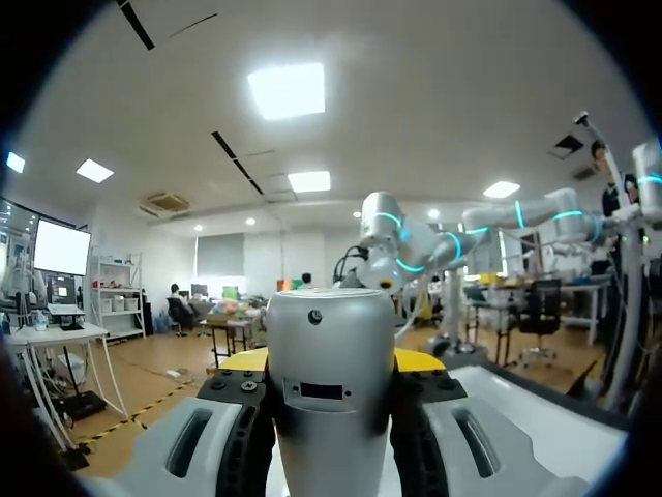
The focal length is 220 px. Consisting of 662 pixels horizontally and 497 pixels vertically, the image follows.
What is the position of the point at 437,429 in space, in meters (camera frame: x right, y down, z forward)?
(0.029, 0.050, 0.043)

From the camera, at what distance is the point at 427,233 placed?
0.556m

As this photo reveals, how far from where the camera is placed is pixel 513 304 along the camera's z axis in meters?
1.611

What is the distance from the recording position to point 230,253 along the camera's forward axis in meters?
4.817

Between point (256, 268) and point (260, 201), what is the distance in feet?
5.610

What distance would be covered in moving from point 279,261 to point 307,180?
2376mm

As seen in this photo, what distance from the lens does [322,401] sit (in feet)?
0.229

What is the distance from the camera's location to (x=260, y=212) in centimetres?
408.4

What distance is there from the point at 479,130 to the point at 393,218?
8.084 ft

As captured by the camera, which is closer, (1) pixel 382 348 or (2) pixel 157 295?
(1) pixel 382 348

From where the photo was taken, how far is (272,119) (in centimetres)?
180.4

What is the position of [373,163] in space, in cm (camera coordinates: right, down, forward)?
(52.1, -128.8, 280.7)

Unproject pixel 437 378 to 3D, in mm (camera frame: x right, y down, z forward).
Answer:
(39, 48, 70)

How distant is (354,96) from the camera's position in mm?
1585

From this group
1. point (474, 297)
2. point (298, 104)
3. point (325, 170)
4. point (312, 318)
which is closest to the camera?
point (312, 318)

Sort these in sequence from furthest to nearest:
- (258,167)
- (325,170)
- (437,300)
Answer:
(437,300) → (325,170) → (258,167)

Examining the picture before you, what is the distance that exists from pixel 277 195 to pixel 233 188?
2.646 feet

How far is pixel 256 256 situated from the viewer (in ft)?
16.074

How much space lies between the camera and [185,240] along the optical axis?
184.46 inches

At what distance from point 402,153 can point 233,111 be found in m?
2.085

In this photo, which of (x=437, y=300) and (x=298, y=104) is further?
(x=437, y=300)

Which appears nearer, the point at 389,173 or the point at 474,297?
the point at 474,297
